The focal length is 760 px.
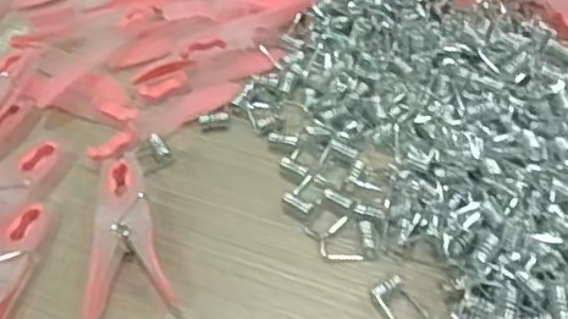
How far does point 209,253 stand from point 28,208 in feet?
0.261

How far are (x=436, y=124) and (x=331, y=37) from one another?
0.261 feet

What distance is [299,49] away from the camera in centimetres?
38.7

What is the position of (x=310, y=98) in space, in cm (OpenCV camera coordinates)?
(1.3, -2.9, 36.4)

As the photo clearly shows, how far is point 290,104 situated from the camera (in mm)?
365

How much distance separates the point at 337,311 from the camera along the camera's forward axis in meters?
0.295

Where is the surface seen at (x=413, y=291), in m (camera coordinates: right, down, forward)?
(0.051, 0.052, 0.296)

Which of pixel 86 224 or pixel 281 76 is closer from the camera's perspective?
pixel 86 224

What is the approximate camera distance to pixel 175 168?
34.9 cm

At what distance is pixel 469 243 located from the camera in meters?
0.295

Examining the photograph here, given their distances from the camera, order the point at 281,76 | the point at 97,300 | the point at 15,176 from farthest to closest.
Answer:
the point at 281,76 > the point at 15,176 > the point at 97,300

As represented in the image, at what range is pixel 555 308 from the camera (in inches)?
10.72

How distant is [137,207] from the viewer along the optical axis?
0.322 metres

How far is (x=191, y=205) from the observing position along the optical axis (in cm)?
33.3

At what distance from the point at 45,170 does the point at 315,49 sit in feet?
0.461

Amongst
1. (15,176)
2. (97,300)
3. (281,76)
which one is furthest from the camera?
(281,76)

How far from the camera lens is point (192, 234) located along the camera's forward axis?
323mm

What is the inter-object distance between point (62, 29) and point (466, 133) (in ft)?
0.734

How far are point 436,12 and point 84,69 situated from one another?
0.181 metres

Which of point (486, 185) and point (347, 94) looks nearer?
point (486, 185)

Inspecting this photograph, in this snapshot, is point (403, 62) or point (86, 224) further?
point (403, 62)

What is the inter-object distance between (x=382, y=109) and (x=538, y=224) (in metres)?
0.091

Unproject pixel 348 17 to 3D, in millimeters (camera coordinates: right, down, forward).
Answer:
(34, -74, 392)
